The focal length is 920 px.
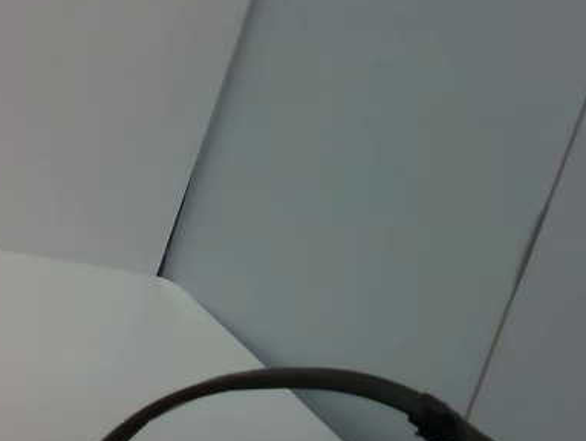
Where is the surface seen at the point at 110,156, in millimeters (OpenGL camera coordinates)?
(-163, 57, -837)

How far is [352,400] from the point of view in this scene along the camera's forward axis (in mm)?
679

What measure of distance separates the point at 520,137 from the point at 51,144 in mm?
414

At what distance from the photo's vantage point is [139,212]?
87.2 centimetres

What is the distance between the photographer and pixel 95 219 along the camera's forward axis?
851 mm

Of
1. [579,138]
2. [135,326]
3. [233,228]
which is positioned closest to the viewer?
[579,138]

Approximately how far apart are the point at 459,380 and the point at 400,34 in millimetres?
263

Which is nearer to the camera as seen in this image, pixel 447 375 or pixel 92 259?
pixel 447 375

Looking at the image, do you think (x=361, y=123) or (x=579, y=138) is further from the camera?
(x=361, y=123)

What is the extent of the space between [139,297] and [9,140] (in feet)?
0.565

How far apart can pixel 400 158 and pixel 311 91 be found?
13.1 cm

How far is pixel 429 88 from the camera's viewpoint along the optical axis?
0.661 m

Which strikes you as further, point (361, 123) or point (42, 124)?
point (42, 124)

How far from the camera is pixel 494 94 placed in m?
0.612

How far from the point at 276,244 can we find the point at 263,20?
213 mm

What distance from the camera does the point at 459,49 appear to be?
2.108 feet

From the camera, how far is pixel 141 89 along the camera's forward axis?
82.9 cm

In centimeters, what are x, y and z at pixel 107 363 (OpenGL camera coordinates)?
(-12.7, -9.8, -64.6)

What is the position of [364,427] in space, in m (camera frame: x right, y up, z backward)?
(0.051, -0.148, -0.664)

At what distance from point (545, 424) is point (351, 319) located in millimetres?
187

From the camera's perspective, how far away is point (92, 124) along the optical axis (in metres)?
0.817

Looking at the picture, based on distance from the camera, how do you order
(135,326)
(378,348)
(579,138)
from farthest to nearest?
(135,326) > (378,348) > (579,138)

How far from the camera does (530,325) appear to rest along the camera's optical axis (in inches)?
22.12
